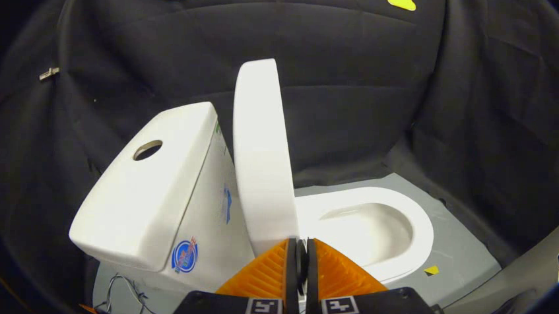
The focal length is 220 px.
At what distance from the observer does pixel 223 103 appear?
74.2 cm

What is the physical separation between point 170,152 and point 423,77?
3.594 ft

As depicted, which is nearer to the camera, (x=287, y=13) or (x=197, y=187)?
(x=197, y=187)

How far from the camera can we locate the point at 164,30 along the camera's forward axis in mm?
519

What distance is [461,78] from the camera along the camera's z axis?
0.677 meters

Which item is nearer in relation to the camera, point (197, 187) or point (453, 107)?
point (197, 187)

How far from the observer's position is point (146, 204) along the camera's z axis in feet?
0.523

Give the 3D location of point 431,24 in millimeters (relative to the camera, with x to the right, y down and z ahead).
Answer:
(683, -718, 621)

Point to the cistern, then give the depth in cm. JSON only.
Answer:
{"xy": [150, 186], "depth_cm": 18.2}

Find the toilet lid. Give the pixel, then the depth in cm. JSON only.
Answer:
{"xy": [262, 152], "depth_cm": 13.3}

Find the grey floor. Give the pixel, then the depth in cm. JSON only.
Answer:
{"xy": [460, 264], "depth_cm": 58.7}

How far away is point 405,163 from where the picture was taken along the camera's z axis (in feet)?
3.640

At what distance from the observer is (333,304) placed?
0.208 ft

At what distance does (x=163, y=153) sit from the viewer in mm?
235

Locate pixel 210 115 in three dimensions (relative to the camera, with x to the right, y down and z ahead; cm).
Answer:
(-12.1, -8.3, 35.7)

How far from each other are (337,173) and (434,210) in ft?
1.920

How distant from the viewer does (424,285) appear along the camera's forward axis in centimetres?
56.3

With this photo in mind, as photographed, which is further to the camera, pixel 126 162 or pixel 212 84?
pixel 212 84

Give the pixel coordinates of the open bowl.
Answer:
[374, 225]

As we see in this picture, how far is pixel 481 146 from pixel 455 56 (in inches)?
20.37

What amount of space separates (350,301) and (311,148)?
35.69 inches
